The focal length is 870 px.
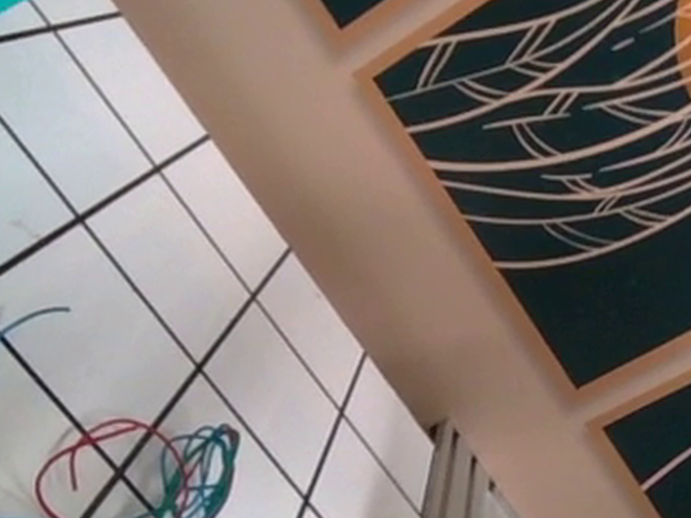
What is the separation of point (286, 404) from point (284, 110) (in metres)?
0.250

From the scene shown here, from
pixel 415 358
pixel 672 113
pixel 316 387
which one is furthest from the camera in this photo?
pixel 415 358

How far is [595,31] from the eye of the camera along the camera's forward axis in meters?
0.621

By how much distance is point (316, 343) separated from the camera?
620mm

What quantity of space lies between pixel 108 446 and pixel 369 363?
0.305 m

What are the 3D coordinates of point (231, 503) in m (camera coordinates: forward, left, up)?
(0.448, 0.057, -0.125)

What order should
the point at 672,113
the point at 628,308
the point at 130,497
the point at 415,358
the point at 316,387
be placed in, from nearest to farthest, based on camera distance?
the point at 130,497 → the point at 316,387 → the point at 672,113 → the point at 628,308 → the point at 415,358

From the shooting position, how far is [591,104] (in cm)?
63.9

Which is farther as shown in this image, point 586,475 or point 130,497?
point 586,475

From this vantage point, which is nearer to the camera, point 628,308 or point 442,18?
point 442,18

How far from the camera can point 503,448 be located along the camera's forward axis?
748 mm

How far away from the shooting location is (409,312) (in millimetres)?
722

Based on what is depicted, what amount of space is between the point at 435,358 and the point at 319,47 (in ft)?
0.883

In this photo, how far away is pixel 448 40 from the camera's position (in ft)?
2.119

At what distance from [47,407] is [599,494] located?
529mm

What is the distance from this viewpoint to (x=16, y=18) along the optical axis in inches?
20.31

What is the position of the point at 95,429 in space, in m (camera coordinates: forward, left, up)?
(0.397, 0.110, -0.076)

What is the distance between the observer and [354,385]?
63.4 cm

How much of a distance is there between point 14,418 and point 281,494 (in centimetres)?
17.3

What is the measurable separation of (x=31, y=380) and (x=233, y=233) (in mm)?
235

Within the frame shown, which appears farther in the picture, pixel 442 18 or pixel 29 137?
pixel 442 18

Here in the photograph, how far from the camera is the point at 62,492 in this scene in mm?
364

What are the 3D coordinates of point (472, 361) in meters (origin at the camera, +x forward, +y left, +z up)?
(0.726, -0.108, -0.086)
